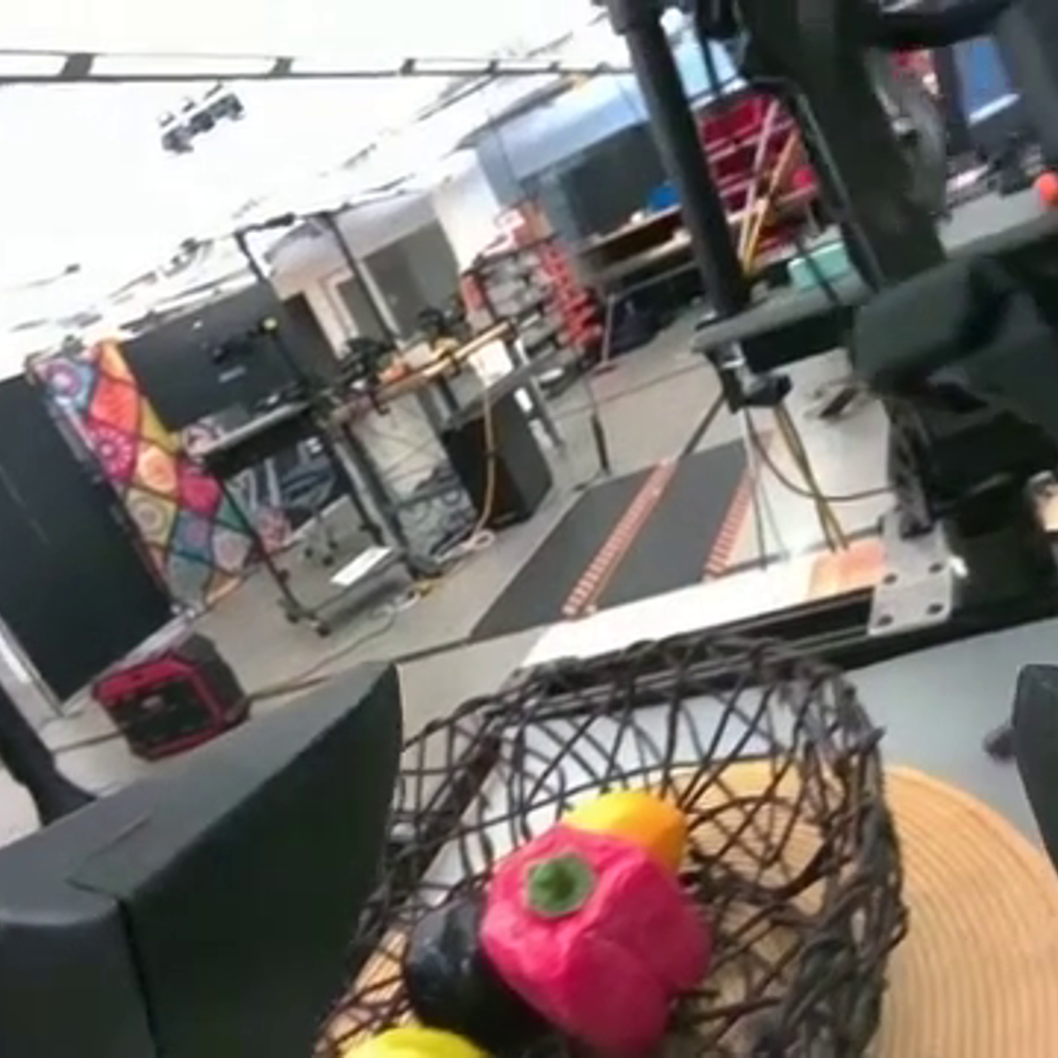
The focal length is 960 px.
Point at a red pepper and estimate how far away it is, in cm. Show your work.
Position in the image: (595, 936)
Endpoints: (510, 856), (672, 1005)
Span in pixels = √((672 - 510)² + (1005 - 856)²) = 220 px
Real span ≈ 8.4 cm
Depth = focal length × real span / span in pixels = 960 × 8.4 / 220 = 36.7 cm
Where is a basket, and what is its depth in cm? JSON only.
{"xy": [783, 850], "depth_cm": 44.3}
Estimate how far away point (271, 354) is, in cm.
391.6
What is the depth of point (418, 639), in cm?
359.1
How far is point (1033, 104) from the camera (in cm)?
19.6
